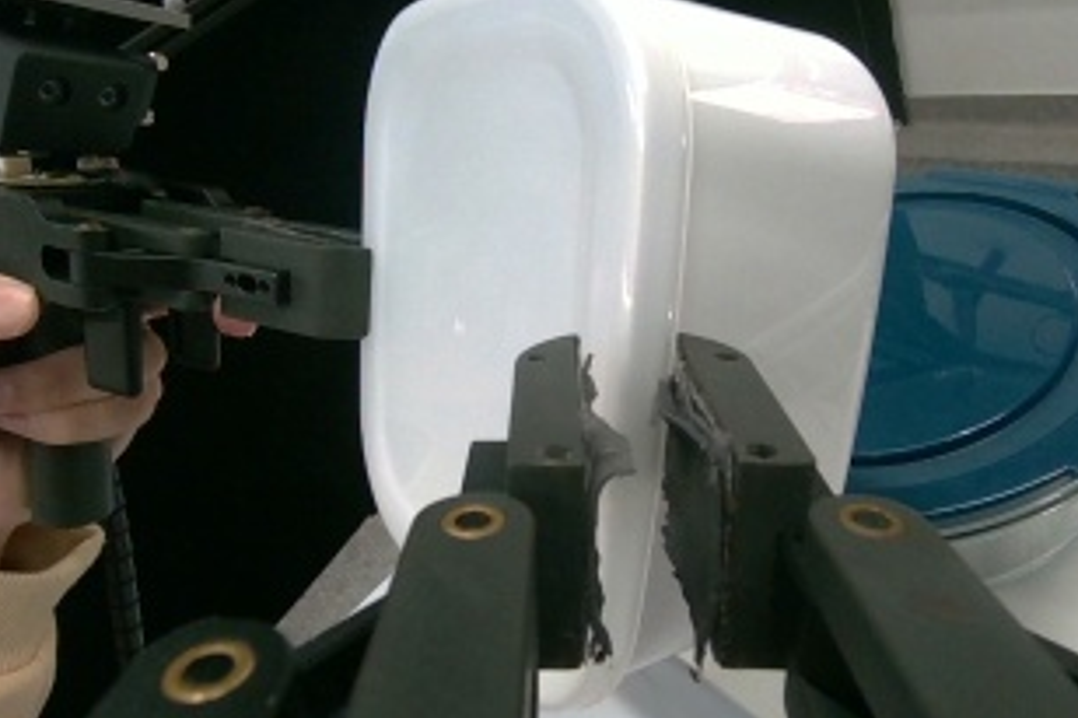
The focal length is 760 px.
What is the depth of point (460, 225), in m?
0.166
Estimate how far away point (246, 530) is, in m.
1.290
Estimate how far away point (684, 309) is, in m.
0.114
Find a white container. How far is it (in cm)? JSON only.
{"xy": [628, 187], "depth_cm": 9.7}
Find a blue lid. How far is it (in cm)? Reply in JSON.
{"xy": [1041, 380], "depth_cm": 19.8}
